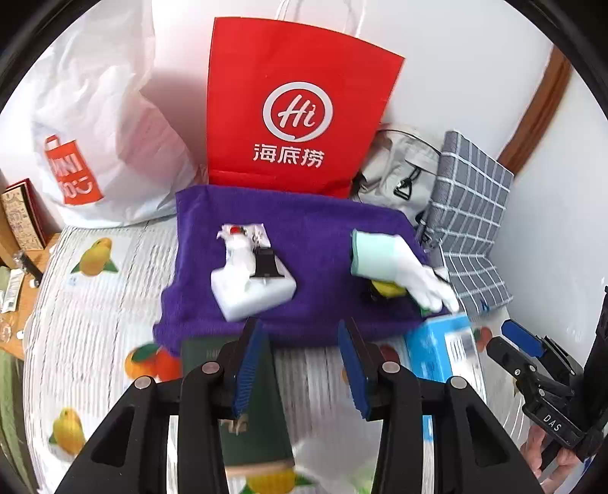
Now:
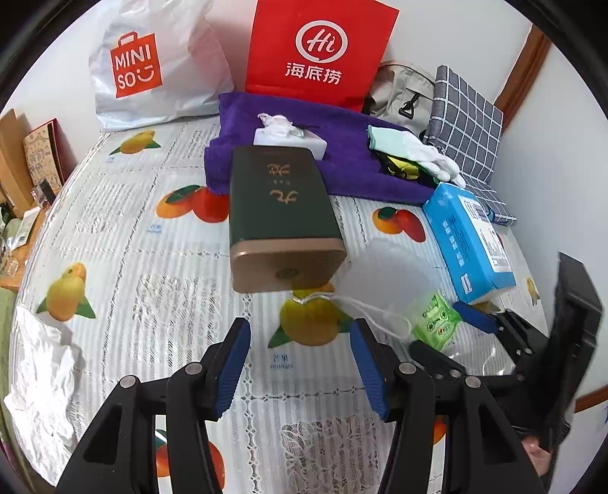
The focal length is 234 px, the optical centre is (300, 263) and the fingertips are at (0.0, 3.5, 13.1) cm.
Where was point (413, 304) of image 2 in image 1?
[364, 466]
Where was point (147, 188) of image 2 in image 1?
[111, 336]
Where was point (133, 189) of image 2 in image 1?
[99, 333]
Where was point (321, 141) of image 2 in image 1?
[289, 281]
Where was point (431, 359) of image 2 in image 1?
out of view
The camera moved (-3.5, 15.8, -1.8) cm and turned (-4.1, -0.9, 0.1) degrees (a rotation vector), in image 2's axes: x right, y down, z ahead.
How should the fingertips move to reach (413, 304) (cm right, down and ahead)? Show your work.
Match in image 1: (364, 466)
Lens distortion: too large to triangulate
Depth by eye ≈ 22.2 cm
Right of the camera ≈ 11.9 cm
Down from the camera ≈ 4.2 cm
Offset = (right, down, depth) - fingertips = (11.9, 4.2, 22.2) - (0.0, 3.5, 13.1) = (11.9, 0.7, 9.1) cm
Between the fingers? no
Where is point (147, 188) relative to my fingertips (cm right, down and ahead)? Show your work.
Match in image 1: (111, 336)
Lens distortion: too large to triangulate
Depth by eye ≈ 21.9 cm
Right of the camera ≈ -17.8 cm
Down from the camera ≈ -8.8 cm
Offset = (right, down, depth) - fingertips = (-17.8, -8.8, 21.9) - (0.0, 3.5, 13.1) = (-17.8, -12.3, 8.8) cm
Between the fingers? no
